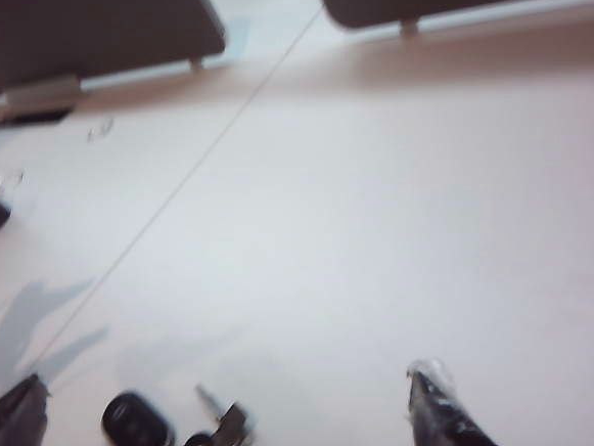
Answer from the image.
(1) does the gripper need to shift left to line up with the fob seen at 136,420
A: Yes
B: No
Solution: A
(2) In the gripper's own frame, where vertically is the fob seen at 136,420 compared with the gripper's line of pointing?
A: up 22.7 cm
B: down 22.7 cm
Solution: B
